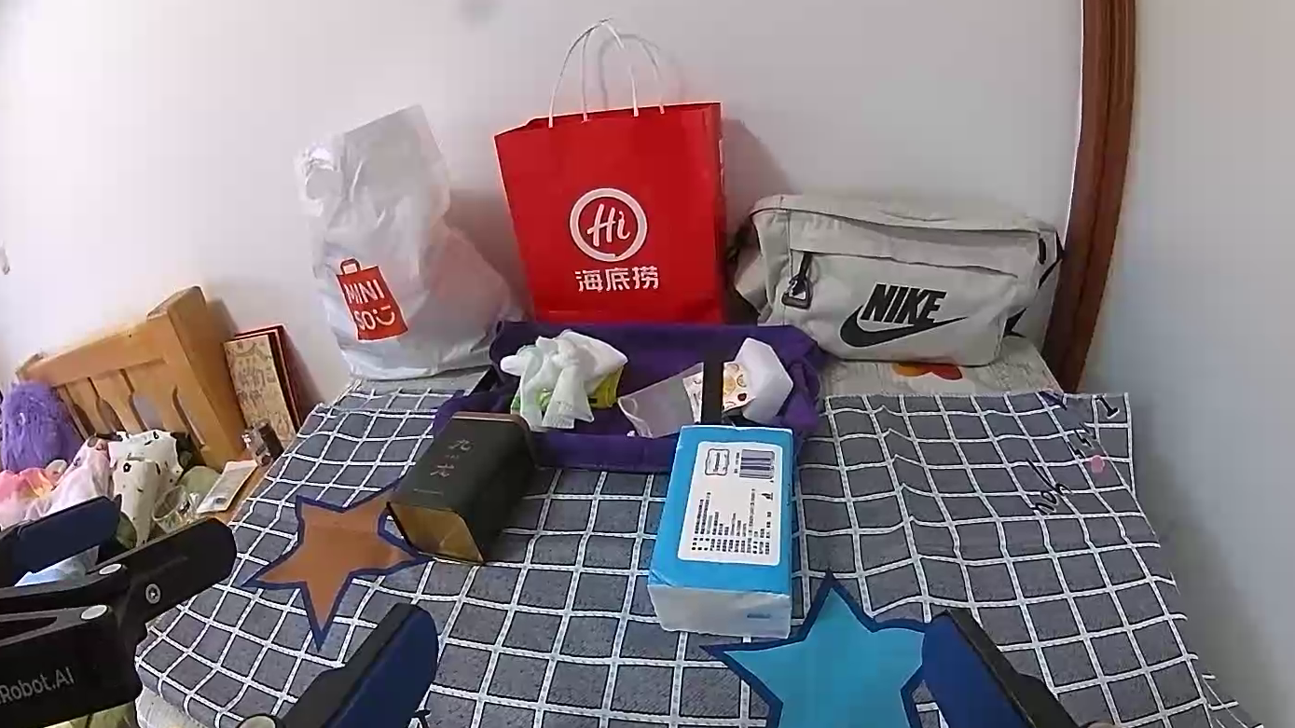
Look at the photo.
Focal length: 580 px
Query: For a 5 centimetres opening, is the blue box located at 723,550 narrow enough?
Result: No
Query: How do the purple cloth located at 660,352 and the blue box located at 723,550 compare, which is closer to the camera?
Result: blue box
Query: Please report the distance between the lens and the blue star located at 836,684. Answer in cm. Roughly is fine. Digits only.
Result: 33
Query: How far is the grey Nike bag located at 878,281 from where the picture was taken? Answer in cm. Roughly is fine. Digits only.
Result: 57
